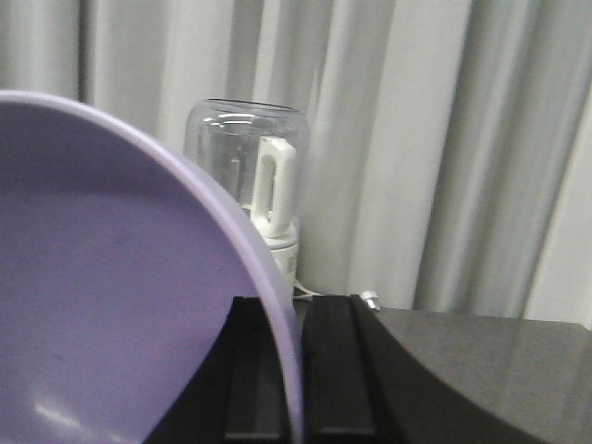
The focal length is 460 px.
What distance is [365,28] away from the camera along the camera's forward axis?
30.69 inches

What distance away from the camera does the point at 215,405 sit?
2.89 inches

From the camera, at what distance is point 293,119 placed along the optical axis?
685mm

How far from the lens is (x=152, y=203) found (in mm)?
144

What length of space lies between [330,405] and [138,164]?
0.085 m

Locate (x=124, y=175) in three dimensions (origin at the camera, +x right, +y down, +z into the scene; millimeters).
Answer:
(-51, -9, 137)

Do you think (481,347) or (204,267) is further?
(481,347)

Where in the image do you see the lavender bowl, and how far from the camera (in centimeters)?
[121,296], 16.1 centimeters

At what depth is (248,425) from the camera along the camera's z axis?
72 mm

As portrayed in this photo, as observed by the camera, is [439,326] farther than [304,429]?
Yes

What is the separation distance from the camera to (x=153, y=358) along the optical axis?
163 mm

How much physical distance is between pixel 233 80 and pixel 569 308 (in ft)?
2.592

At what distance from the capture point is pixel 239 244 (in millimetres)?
96

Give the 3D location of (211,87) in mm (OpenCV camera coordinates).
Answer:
(-146, -204, 781)

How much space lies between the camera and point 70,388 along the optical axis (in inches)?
6.48

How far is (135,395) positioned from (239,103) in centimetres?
63.7

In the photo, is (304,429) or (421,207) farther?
(421,207)

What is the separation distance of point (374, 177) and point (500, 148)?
0.235m
